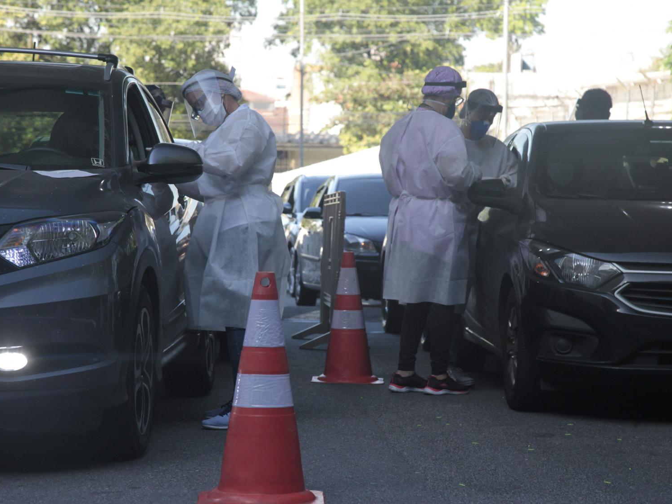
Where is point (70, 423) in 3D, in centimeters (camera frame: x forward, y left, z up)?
(794, 101, -65)

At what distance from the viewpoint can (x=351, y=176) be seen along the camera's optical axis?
23929 millimetres

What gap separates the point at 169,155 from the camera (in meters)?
9.36

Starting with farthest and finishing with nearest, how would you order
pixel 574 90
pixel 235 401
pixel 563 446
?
pixel 574 90
pixel 563 446
pixel 235 401

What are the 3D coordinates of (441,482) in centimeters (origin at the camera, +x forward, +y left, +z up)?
(834, -42, -92)

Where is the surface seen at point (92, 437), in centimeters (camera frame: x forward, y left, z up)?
(879, 102, -78)

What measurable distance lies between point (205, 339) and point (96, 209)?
3.83 m

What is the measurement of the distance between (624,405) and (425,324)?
283cm

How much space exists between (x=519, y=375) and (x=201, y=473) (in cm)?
308

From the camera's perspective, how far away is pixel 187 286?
35.0 feet

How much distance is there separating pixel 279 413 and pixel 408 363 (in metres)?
5.31

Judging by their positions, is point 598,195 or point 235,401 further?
point 598,195

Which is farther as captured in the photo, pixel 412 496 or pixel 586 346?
pixel 586 346

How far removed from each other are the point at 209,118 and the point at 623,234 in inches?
87.2

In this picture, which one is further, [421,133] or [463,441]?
[421,133]

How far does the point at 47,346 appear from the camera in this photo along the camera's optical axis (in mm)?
7704

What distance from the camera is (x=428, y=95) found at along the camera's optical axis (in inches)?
503

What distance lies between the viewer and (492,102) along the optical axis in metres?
13.8

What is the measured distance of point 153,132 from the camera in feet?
37.8

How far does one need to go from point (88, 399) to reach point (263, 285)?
797 millimetres

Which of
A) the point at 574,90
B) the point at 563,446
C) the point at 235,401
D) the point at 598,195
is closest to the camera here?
the point at 235,401

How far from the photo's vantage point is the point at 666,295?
10324 millimetres

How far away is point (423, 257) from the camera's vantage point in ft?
41.3
